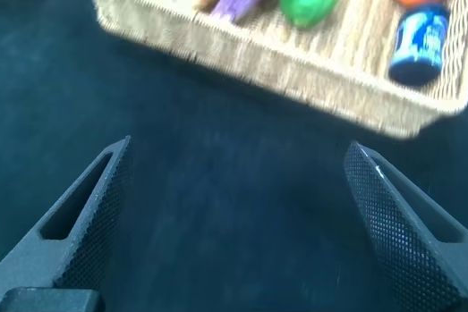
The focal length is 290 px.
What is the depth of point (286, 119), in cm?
31.8
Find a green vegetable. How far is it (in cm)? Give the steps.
Position in the image: (306, 18)
Opposite edges: (284, 13), (328, 13)
Size in the image = 328 - 284 = 44 px
Real size ≈ 4.8 cm
Depth = focal length · real size / size in the image = 290 · 4.8 / 44 = 31.6 cm
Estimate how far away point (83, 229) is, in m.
0.081
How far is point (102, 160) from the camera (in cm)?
10.7
